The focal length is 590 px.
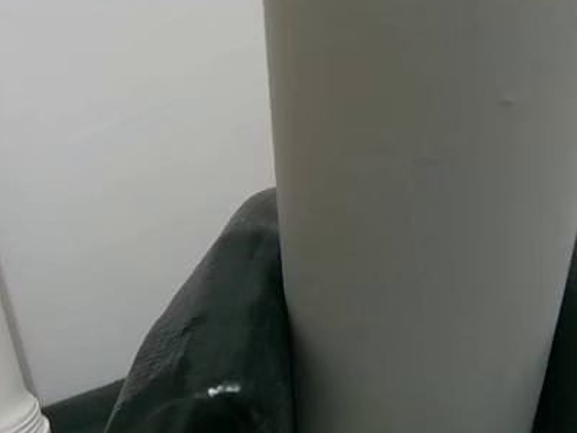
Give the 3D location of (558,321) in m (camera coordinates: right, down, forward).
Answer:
(0.030, 0.012, 0.063)

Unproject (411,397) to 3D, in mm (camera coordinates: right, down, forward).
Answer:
(13, 19, 63)

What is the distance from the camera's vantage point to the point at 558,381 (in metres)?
0.062

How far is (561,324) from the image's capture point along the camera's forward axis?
0.062 meters

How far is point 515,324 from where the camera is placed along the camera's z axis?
59mm

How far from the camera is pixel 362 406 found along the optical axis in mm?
66

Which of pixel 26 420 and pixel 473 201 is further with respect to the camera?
pixel 26 420

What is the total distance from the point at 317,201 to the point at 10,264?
0.507 m

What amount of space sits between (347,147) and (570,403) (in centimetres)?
3.5

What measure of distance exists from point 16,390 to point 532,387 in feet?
1.700

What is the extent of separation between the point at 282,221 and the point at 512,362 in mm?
28

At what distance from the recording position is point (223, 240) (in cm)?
7.0

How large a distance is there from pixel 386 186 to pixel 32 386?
1.822 ft

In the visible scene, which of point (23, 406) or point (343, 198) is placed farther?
point (23, 406)

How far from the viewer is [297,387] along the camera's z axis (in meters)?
0.070

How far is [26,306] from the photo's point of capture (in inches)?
20.65

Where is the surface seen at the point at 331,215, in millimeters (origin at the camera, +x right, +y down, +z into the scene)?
(4, 0, 57)

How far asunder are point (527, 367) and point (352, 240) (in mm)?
24

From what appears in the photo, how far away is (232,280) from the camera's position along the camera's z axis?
64 millimetres

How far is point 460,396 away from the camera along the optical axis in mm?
62
